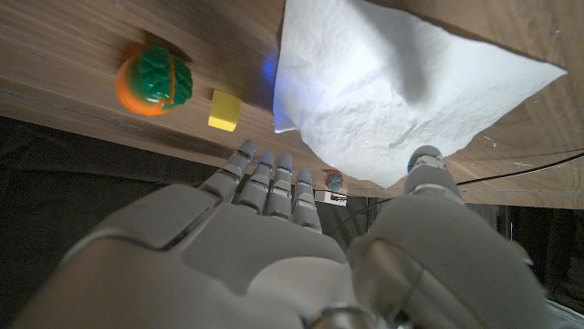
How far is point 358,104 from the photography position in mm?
161

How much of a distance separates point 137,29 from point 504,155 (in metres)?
0.36

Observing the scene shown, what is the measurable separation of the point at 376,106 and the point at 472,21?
2.73 inches

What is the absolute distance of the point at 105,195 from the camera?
1.750ft

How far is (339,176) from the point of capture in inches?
17.68

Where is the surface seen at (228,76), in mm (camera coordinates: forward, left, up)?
(165, 55, 72)

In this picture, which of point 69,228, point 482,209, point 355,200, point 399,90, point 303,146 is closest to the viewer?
point 399,90

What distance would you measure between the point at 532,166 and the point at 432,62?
0.855 ft

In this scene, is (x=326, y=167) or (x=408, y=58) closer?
(x=408, y=58)

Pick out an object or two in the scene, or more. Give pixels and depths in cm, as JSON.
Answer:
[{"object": "toy carrot", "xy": [153, 81], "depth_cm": 13.3}]

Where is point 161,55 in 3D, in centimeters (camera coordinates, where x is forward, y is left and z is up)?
(13.2, 8.8, 7.0)

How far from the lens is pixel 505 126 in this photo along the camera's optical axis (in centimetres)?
17.3

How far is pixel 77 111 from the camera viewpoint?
0.33m

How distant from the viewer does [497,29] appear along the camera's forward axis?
0.313 ft

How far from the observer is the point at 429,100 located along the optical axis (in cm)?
13.8

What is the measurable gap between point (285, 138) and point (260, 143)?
63 mm

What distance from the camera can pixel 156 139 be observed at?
43.2 cm
